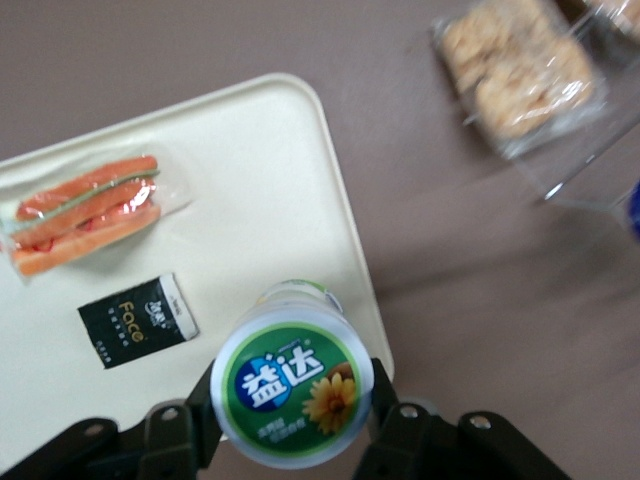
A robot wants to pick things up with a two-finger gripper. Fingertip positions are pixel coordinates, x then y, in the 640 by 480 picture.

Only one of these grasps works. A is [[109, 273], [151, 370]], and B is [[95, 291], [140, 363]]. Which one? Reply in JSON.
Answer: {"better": "B", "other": "blocked"}

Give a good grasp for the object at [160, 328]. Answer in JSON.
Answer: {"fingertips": [[93, 284], [163, 361]]}

